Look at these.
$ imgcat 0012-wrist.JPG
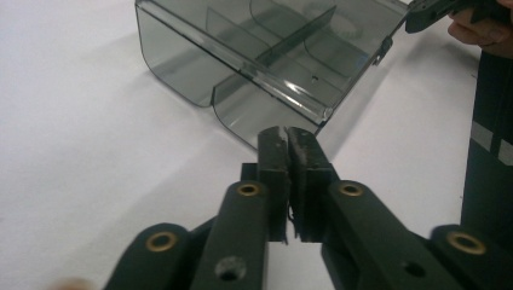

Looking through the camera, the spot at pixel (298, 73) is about 21.3 cm away.
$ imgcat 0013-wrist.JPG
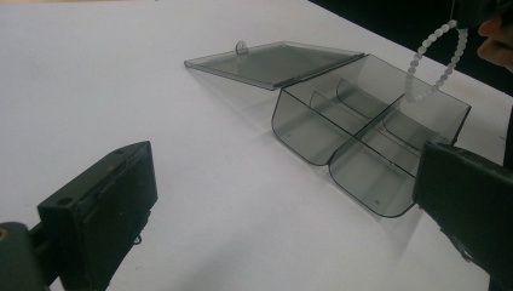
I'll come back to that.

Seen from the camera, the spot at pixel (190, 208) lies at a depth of 16.1 cm.
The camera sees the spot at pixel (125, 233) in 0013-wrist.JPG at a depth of 7.1 cm.
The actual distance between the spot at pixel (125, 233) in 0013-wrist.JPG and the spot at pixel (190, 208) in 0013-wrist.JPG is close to 9.1 cm.
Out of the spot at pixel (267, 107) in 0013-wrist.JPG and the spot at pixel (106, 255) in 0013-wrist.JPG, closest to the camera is the spot at pixel (106, 255) in 0013-wrist.JPG.
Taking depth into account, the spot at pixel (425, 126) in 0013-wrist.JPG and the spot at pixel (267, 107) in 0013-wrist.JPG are 19.4 cm apart.
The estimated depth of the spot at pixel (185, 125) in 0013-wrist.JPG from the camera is 21.5 cm.
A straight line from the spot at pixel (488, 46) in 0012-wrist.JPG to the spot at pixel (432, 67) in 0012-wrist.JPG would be 7.2 cm long.
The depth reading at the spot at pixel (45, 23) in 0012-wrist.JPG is 17.9 cm.
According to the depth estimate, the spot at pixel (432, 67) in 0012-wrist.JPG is 28.6 cm from the camera.
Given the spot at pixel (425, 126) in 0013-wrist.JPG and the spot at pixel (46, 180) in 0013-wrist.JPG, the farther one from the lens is the spot at pixel (425, 126) in 0013-wrist.JPG.
